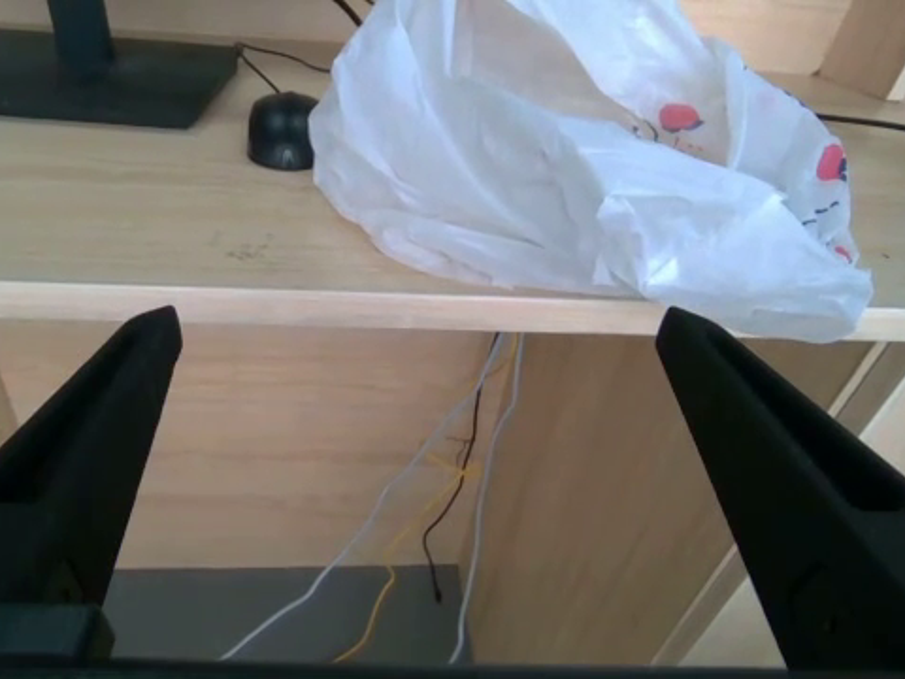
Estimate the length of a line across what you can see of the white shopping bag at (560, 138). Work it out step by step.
Real size ≈ 28.2 cm
Endpoints: (325, 95), (850, 193)
Size in pixels = √((850 − 325)² + (193 − 95)²) = 534 px
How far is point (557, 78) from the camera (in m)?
0.432
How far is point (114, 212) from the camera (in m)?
0.305
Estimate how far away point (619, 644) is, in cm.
55.5
